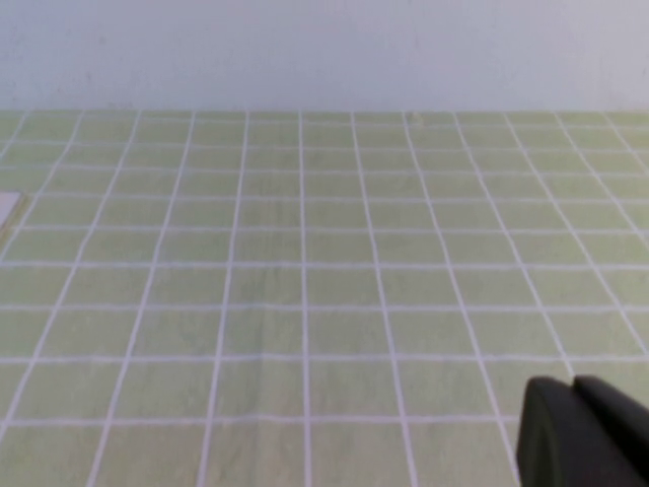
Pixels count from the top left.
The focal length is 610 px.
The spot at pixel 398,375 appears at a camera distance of 0.33 meters.
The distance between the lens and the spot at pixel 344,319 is 0.37 meters.
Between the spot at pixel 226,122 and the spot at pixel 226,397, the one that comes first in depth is the spot at pixel 226,397.
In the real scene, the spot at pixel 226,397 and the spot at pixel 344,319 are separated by 0.09 meters, point to point.
